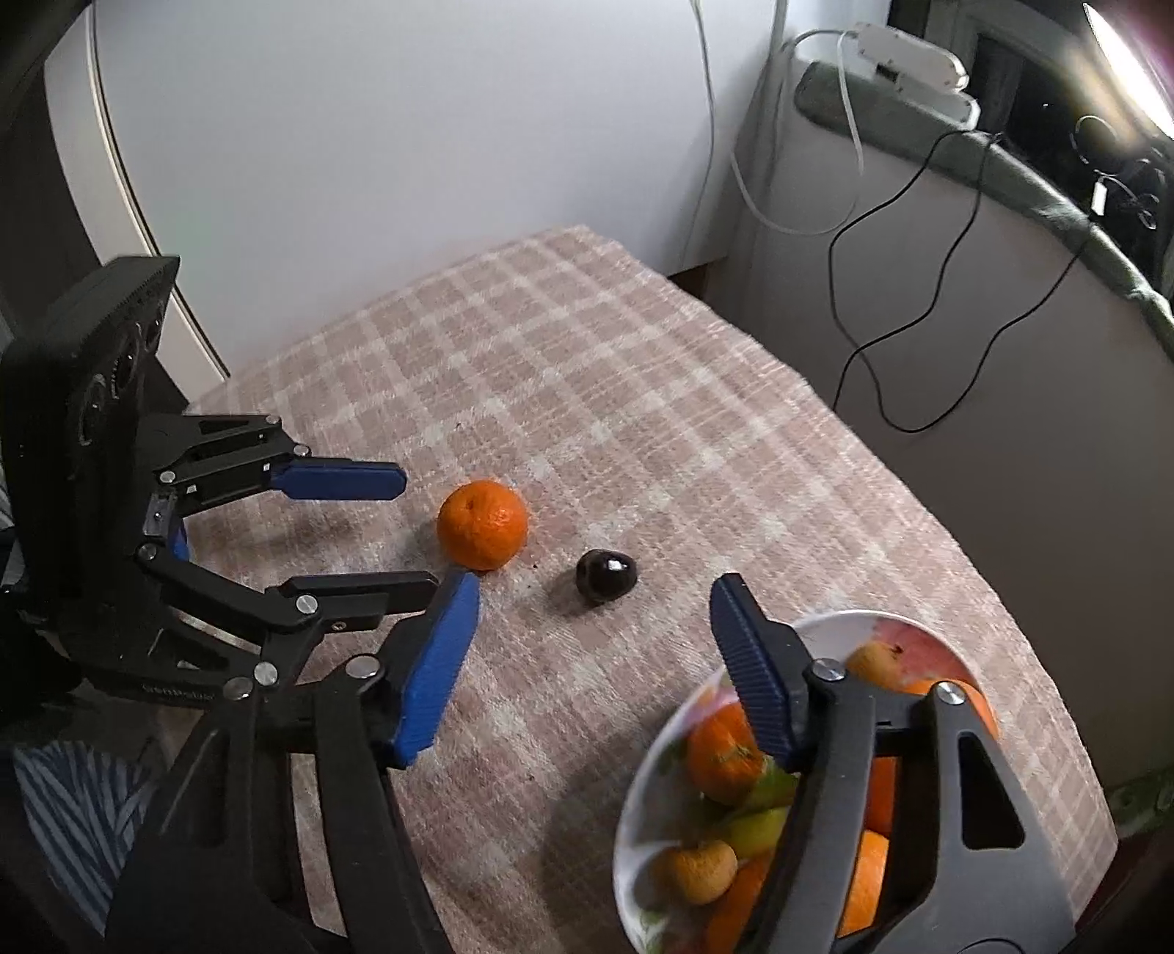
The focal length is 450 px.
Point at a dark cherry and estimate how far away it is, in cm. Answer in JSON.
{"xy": [605, 574], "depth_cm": 17.8}
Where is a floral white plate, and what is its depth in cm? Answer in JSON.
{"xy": [662, 800], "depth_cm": 12.2}
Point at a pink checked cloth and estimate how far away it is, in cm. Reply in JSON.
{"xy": [548, 365], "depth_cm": 27.0}
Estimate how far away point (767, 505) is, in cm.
22.1
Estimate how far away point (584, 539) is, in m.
0.210
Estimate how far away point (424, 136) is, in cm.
25.6
